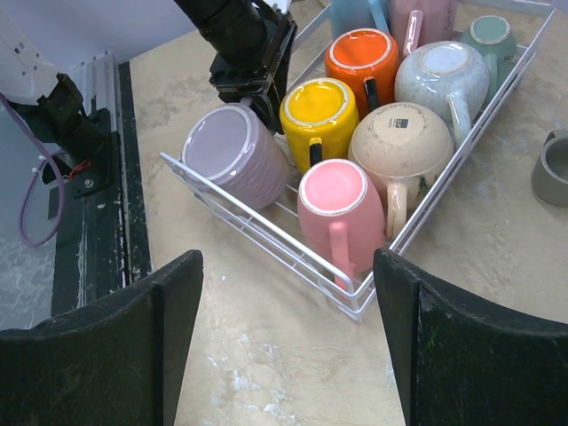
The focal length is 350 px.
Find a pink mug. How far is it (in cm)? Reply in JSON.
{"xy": [340, 208], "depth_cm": 28.2}
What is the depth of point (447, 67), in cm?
34.7
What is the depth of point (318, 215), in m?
0.285
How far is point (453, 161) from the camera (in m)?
0.324
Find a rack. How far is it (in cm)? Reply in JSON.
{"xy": [272, 228], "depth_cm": 29.8}
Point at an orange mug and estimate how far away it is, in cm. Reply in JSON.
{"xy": [361, 58], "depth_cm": 38.7}
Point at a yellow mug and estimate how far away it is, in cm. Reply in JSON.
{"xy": [318, 111], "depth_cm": 36.5}
